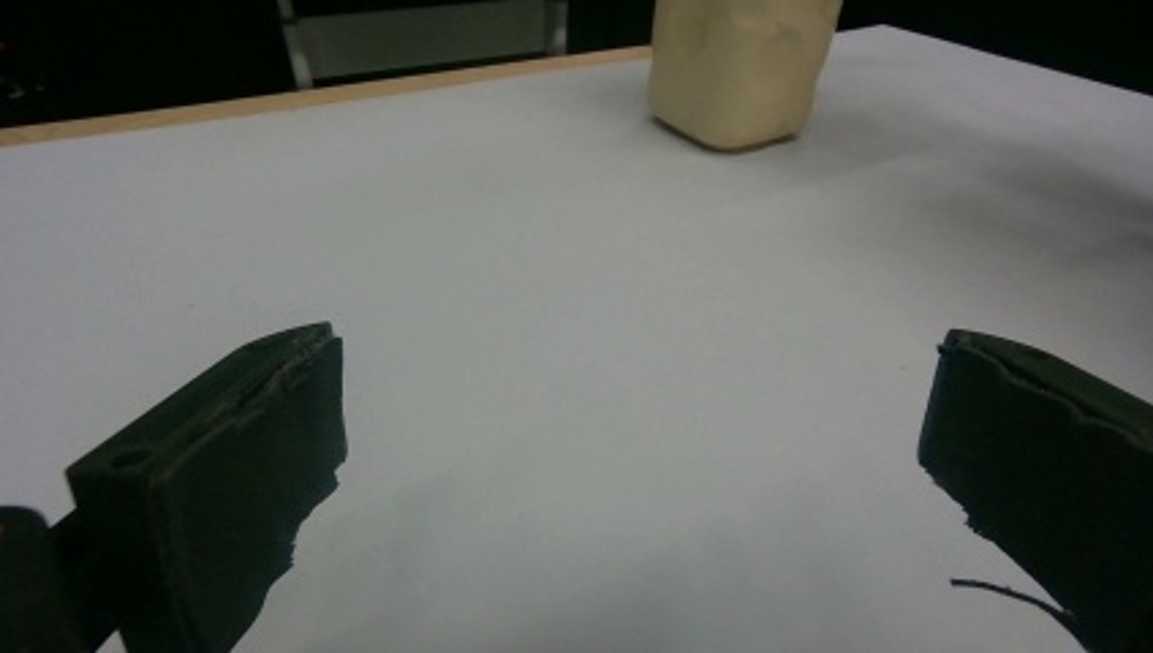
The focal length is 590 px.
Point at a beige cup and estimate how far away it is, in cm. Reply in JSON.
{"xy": [738, 47], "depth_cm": 30.8}
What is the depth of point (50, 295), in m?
0.225
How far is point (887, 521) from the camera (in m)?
0.163
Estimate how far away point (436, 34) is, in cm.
167.2
